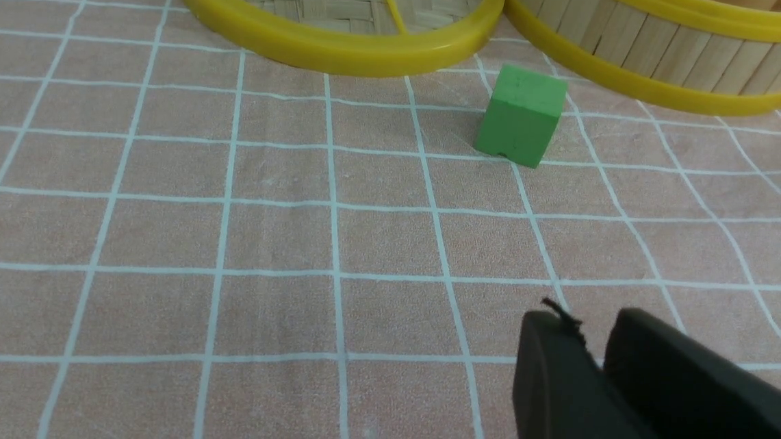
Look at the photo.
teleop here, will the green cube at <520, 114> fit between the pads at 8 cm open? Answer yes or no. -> yes
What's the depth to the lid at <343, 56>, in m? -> 0.337 m
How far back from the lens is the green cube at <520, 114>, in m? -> 0.299 m
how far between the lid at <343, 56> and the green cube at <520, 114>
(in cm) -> 10.1 cm
